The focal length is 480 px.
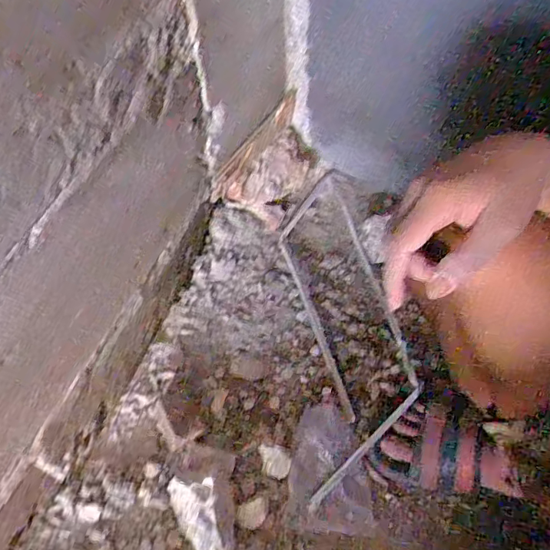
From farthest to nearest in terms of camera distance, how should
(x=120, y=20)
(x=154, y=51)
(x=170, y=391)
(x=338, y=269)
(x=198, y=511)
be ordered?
(x=338, y=269) → (x=170, y=391) → (x=198, y=511) → (x=154, y=51) → (x=120, y=20)

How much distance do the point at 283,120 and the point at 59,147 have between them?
45.3 centimetres

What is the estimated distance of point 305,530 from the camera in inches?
23.58

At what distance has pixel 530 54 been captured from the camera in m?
0.609

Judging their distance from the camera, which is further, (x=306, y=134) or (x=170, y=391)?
(x=306, y=134)

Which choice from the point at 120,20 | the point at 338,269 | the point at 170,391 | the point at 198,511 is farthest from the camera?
the point at 338,269

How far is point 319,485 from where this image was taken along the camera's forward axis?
623 millimetres

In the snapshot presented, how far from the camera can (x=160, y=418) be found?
0.653 m

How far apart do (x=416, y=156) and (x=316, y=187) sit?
6.90 inches

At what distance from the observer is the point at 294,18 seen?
648 millimetres

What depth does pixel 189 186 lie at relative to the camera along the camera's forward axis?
618mm

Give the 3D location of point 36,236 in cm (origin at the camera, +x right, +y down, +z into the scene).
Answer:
(-19.0, -3.1, 37.9)

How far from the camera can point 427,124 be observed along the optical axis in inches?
29.41

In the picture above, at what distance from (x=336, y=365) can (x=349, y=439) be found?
0.347ft

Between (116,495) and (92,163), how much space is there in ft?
1.356

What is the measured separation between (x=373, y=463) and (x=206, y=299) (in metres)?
0.337

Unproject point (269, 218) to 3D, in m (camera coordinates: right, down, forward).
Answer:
(-0.010, -0.094, 0.795)

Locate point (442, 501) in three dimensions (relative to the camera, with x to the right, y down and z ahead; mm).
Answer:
(211, 285, 600)

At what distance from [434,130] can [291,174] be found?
0.237m

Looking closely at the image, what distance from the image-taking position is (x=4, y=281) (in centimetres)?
36.2

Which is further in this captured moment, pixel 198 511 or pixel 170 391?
pixel 170 391

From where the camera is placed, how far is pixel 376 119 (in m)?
0.757

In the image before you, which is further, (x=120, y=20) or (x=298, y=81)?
(x=298, y=81)
